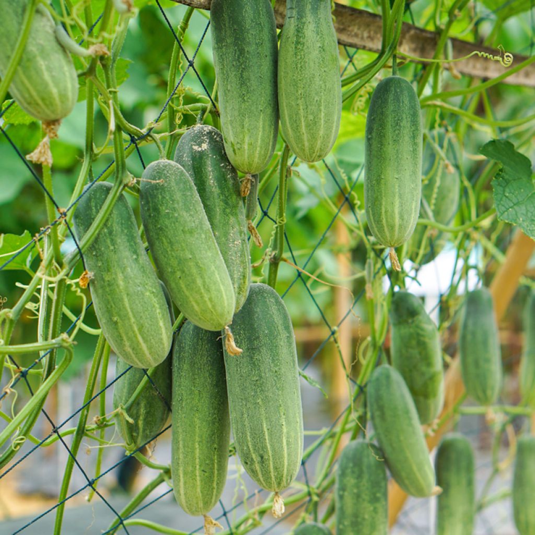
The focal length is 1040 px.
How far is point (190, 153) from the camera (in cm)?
84.9
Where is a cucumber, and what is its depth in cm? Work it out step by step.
Location: (265, 390)
Edge pixels: (258, 284), (274, 491)
Apparent size = sqrt((274 - 258)**2 + (491 - 284)**2) = 208 px
Real size ~ 17.0 cm
Depth = focal length * real size / apparent size = 1040 * 17.0 / 208 = 85.0 cm
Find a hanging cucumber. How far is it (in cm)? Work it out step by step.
Location: (393, 164)
Edge pixels: (393, 267), (395, 76)
Apparent size = sqrt((395 - 393)**2 + (267 - 76)**2) = 191 px
Real size ~ 16.5 cm
Depth = focal length * real size / apparent size = 1040 * 16.5 / 191 = 89.8 cm
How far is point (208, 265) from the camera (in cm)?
79.1
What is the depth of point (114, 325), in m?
0.791
